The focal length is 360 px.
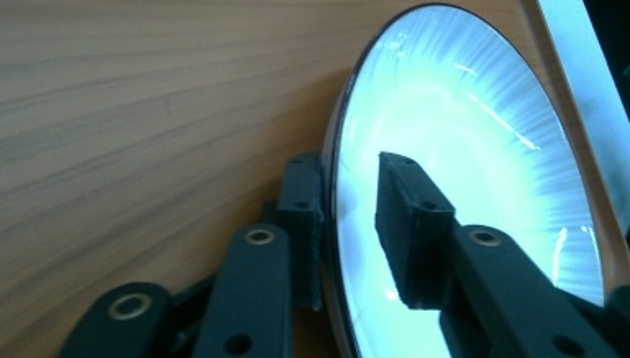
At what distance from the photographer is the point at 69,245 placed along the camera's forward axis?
0.255ft

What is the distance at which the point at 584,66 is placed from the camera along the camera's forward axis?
354mm

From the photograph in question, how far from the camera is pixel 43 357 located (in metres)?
0.07

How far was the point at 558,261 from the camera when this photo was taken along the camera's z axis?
0.601ft

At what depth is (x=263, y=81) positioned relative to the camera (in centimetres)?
11.6

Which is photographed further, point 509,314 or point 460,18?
point 460,18

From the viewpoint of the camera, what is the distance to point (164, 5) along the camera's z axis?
3.95 inches

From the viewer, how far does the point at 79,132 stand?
0.08 m

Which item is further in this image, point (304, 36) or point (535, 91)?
point (535, 91)

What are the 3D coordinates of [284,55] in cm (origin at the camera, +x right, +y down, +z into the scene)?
(-1.1, -4.3, 12.4)

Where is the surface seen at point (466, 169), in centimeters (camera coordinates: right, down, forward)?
(7.2, -0.4, 16.9)

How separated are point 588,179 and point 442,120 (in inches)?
8.02

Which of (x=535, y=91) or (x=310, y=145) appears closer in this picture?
(x=310, y=145)

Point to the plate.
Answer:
(491, 145)

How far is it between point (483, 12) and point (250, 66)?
192 millimetres

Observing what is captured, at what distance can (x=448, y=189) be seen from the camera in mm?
161

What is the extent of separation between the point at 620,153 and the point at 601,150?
60 mm

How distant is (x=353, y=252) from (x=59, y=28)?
96mm
